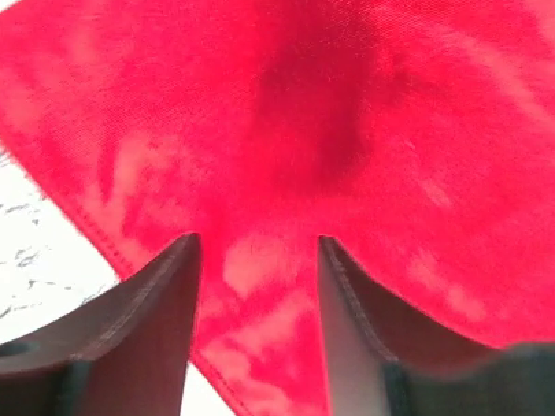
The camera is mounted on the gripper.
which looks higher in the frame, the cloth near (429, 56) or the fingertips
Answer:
The cloth near (429, 56).
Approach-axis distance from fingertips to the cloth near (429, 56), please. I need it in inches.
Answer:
Around 1.6 in.
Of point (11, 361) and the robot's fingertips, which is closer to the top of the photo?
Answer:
The robot's fingertips.
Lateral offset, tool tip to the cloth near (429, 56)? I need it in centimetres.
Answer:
Right by 4.9 cm.
